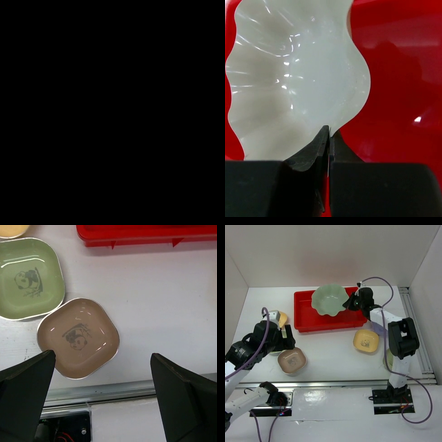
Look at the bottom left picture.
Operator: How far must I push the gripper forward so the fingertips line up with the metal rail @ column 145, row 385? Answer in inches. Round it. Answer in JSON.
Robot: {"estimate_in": 4}
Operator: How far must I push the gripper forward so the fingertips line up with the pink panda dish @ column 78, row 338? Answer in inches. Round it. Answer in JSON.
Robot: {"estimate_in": 6}
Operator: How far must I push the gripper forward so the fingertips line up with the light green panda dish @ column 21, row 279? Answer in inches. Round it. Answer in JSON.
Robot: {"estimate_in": 9}
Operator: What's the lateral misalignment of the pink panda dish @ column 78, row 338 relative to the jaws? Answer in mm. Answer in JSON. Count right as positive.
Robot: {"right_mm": -61}
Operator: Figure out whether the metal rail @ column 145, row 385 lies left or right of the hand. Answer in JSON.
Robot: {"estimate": "right"}
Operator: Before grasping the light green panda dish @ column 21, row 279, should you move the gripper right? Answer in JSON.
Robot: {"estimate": false}
